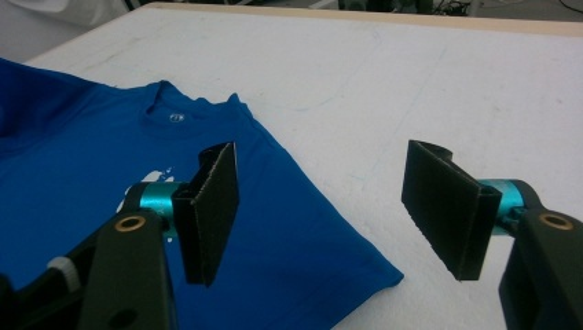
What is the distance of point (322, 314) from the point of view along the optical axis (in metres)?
0.15

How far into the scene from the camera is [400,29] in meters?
0.36

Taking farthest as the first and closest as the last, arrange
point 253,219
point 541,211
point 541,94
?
point 541,94
point 253,219
point 541,211

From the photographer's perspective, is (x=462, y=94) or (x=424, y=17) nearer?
(x=462, y=94)

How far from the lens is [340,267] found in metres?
0.16

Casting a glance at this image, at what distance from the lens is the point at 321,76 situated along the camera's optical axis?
31.9 cm

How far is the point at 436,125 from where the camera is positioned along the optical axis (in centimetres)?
23.4

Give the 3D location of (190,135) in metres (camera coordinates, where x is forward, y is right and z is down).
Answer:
(0.278, -0.094, -0.027)

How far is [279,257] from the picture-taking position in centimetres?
17.7

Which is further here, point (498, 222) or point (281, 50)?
point (281, 50)

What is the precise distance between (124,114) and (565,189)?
0.39 meters

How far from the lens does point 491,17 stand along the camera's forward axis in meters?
1.59

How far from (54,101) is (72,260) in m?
0.37

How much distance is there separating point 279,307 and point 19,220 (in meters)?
0.24

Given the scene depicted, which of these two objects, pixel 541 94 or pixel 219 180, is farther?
pixel 541 94

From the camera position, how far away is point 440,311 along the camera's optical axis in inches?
5.70

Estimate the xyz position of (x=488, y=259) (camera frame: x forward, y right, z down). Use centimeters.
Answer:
(15.7, 10.5, 5.0)

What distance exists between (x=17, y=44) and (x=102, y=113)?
1633mm

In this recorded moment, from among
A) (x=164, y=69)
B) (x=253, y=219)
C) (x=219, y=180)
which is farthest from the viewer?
(x=164, y=69)

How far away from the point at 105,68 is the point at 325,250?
464 millimetres

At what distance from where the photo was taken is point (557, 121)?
0.700 feet

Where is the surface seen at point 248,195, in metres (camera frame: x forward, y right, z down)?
(0.214, -0.031, 0.022)

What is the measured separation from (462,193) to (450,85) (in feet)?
0.75
